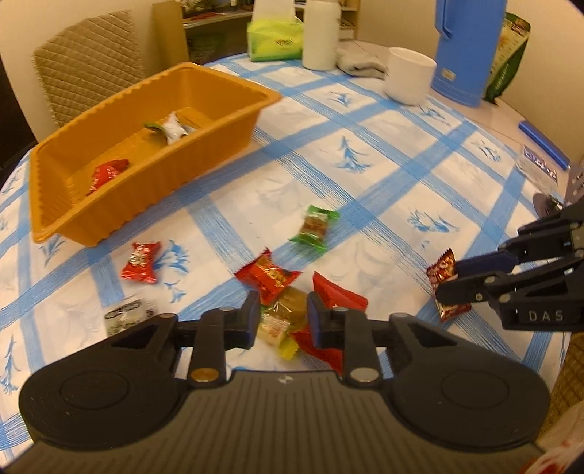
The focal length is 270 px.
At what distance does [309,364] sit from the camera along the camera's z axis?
17.1cm

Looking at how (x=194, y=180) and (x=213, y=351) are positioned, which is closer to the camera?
(x=213, y=351)

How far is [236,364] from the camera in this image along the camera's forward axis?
171 mm

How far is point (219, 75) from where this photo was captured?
0.996 feet

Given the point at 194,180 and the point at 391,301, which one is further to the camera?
the point at 194,180

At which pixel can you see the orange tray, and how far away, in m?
[204, 153], 0.257 m

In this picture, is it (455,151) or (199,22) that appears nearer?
(455,151)

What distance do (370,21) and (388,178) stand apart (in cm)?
127.7

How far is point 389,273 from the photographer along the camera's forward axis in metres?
0.212

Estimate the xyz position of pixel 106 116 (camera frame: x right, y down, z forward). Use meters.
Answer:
(-0.248, -0.160, 0.294)

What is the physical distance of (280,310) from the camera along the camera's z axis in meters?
0.172

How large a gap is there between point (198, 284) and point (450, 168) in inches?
12.65

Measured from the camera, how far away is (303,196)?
0.861 ft

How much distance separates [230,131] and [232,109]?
3.05 inches

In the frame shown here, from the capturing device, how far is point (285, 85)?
0.421 metres

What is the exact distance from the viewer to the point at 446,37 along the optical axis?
358 millimetres

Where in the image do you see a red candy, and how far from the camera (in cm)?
(106, 175), 23.9 cm

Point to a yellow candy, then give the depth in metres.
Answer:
(283, 317), 0.169 metres

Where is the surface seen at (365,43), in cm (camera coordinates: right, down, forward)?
(24.4, -57.0, 65.8)

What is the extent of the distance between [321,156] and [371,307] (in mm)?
179
